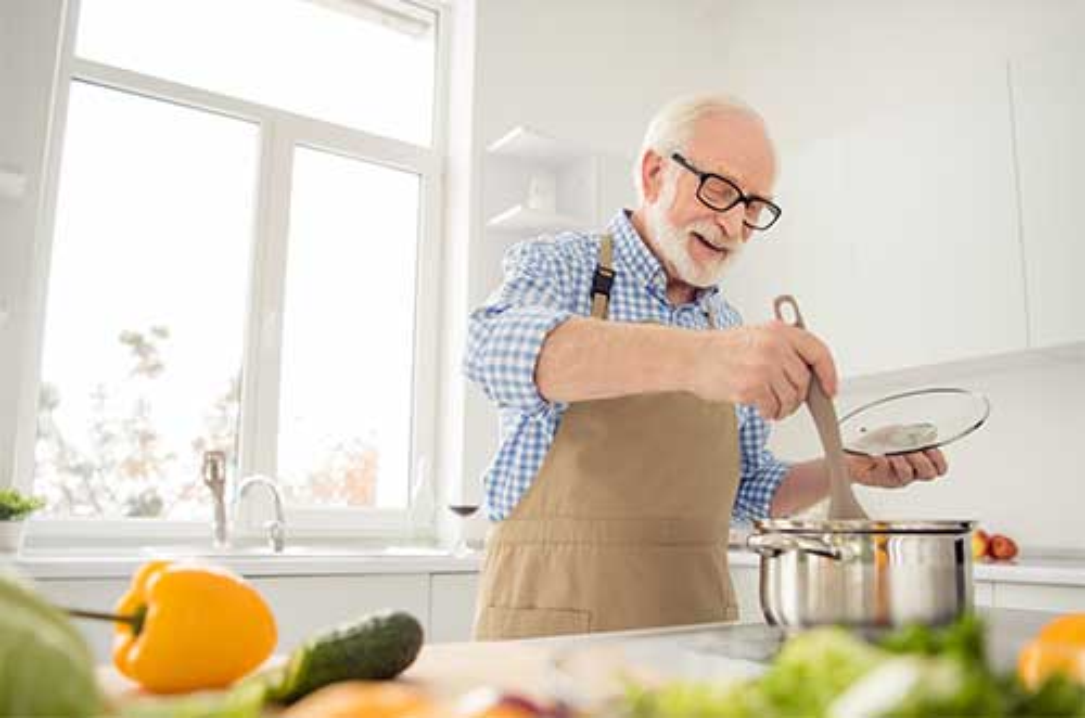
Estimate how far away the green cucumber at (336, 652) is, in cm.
63.0
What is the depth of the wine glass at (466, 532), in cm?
276.2
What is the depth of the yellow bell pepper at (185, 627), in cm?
62.5
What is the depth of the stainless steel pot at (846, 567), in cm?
69.1
